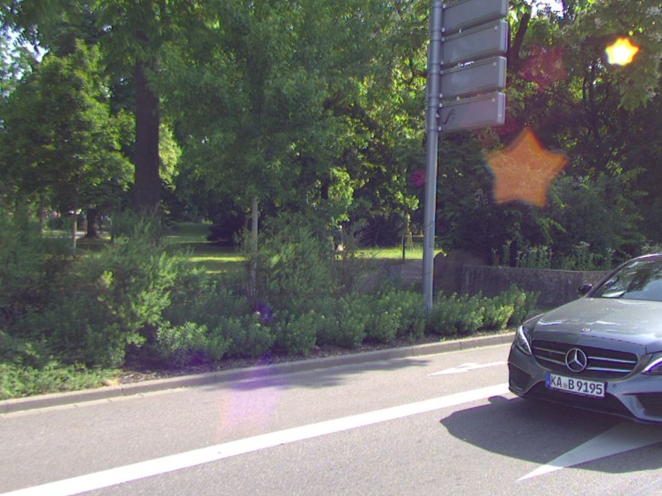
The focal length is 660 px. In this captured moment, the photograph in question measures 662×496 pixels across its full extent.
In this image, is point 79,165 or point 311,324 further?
point 79,165

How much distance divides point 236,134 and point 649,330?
20.5ft

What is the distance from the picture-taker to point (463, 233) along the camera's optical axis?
1567 centimetres

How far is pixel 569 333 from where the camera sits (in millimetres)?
5439

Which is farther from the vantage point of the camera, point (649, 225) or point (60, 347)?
point (649, 225)

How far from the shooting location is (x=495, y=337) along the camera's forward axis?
32.5 ft

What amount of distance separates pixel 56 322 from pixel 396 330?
14.4 feet

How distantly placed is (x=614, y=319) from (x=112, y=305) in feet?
15.7

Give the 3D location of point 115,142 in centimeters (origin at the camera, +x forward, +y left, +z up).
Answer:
(2864, 939, 442)

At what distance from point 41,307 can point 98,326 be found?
5.47 feet

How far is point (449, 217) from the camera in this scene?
54.2 ft

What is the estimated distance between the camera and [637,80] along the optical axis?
1599 centimetres

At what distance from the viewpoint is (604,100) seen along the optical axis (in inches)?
997

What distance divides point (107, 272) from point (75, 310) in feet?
1.67

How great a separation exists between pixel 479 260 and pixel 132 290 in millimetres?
9997

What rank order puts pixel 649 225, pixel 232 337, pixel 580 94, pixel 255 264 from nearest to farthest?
pixel 232 337, pixel 255 264, pixel 649 225, pixel 580 94

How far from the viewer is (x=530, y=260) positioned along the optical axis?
564 inches

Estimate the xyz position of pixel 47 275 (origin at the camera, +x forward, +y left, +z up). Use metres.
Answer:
(8.63, 3.71, -0.34)

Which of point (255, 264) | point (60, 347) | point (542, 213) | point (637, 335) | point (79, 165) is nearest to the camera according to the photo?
point (637, 335)

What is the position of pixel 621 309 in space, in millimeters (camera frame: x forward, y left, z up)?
(5674, -2524, -510)

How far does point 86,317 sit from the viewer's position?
23.7 ft

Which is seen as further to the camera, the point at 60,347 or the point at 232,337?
the point at 232,337

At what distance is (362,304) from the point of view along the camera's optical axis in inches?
364
